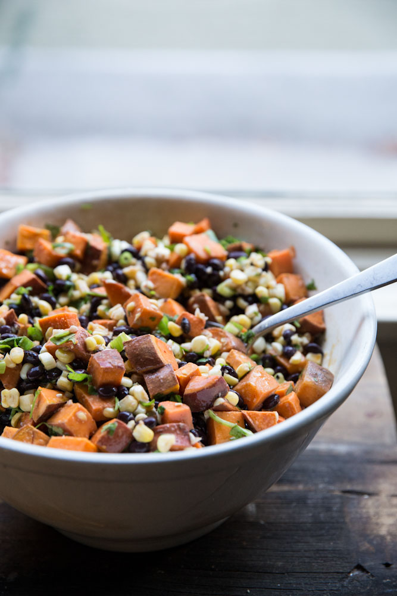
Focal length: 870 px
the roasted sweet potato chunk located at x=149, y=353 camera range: 20.1 inches
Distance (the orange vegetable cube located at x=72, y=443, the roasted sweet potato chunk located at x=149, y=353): 2.9 inches
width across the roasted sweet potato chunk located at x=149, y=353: 0.9 inches
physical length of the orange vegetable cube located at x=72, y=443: 1.0 inches
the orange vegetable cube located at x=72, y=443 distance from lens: 18.3 inches
